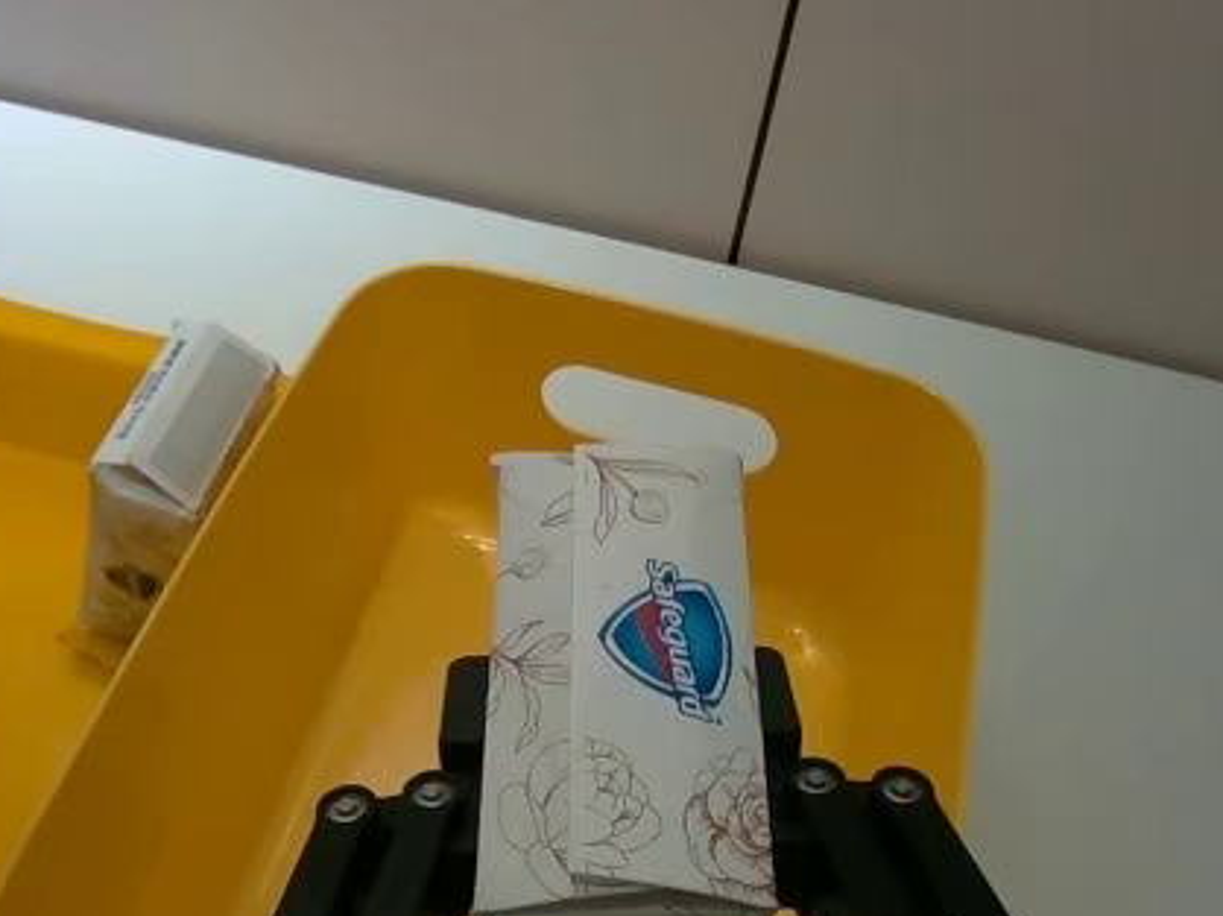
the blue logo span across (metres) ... 0.017
